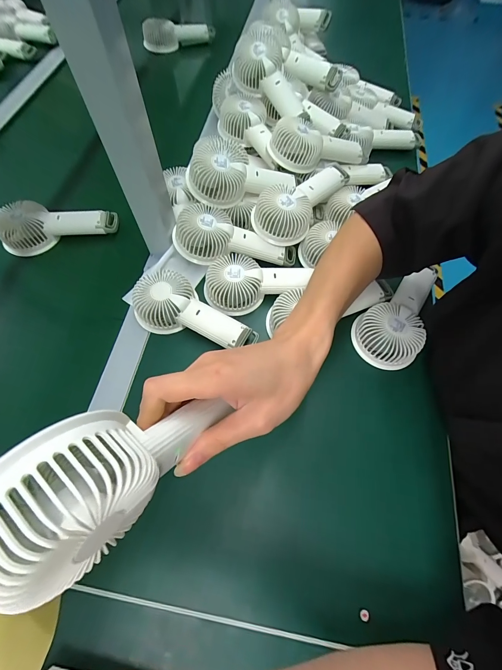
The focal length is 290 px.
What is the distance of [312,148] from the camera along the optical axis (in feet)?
1.459

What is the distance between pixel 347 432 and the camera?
0.398 m

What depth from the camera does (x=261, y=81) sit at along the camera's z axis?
48.3 centimetres

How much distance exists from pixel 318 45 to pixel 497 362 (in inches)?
31.02

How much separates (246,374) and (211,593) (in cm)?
25.6

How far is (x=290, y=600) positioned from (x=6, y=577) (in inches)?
11.26

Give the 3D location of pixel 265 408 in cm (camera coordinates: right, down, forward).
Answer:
(1.1, 5.3, 20.6)

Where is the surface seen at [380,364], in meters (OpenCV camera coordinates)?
(0.172, 0.039, 0.383)

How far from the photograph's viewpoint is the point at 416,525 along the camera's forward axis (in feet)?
1.089

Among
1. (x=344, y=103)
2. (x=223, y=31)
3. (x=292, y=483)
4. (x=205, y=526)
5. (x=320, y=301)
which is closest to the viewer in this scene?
(x=320, y=301)

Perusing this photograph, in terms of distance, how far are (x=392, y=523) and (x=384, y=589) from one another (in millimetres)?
66

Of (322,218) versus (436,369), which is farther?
(322,218)

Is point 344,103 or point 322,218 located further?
point 344,103

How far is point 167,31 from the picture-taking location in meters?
0.718

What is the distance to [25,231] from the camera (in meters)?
0.442

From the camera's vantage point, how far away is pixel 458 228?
231mm

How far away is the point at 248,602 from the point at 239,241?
426 millimetres

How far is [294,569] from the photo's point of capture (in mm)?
318

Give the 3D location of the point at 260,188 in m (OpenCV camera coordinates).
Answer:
(0.014, -0.225, 0.445)

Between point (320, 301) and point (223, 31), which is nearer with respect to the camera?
point (320, 301)

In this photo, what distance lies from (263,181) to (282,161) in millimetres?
54

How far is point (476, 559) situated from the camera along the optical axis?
668 millimetres

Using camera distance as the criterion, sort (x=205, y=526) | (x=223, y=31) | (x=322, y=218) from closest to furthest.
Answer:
(x=205, y=526) < (x=322, y=218) < (x=223, y=31)
